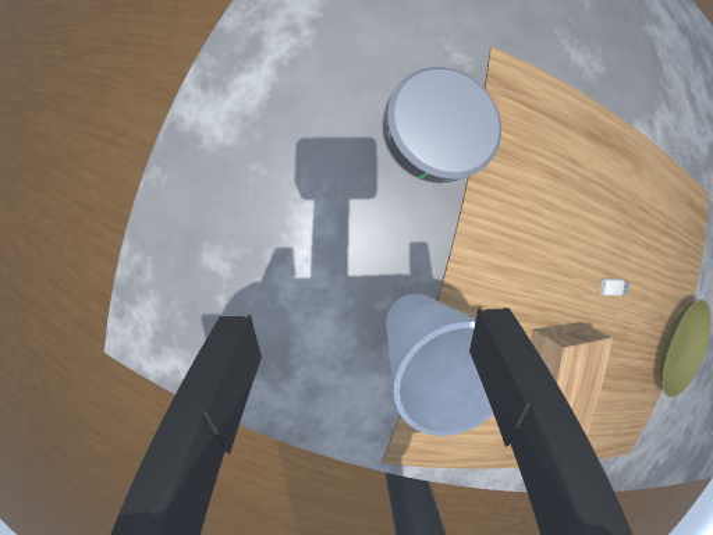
> How much further from the lens than the block at (x=575, y=364) is the USB stick at (x=614, y=287)?
3.7 cm
> How much further from the lens than the cup at (x=436, y=368) is the bowl at (x=684, y=347)?
6.2 cm
> How much further from the lens than point (x=407, y=199) is point (x=41, y=177)?
53.0 cm
> Depth reading at the can at (x=442, y=126)?
19.8 cm
> Report the depth value at point (x=209, y=152).
23.0 cm
> Work out how far point (x=525, y=156) is from the camera's viewpoint.
23.8 cm
> does the camera sit more than 60 cm from point (x=547, y=225)
True or false?
false
